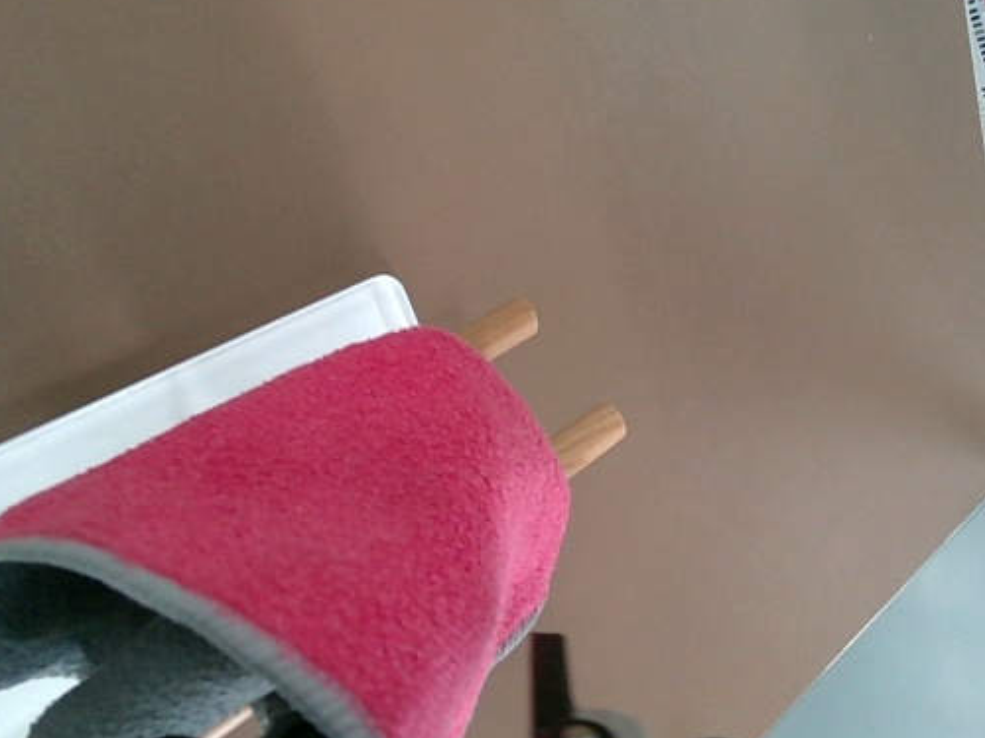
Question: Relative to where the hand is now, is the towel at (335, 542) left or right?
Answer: left

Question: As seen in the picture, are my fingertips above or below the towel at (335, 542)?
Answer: below

